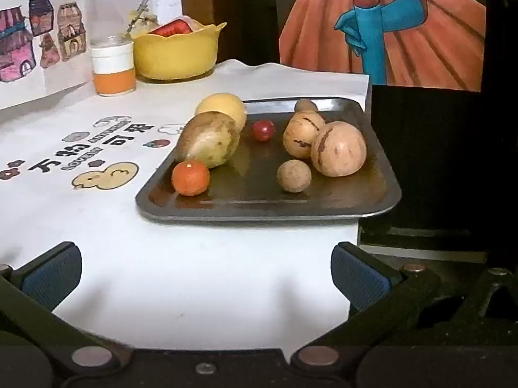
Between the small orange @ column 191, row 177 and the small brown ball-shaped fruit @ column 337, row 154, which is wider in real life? small brown ball-shaped fruit
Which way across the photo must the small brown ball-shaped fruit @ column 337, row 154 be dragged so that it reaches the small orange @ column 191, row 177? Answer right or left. left
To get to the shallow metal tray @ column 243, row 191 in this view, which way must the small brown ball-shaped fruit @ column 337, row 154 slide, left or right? left
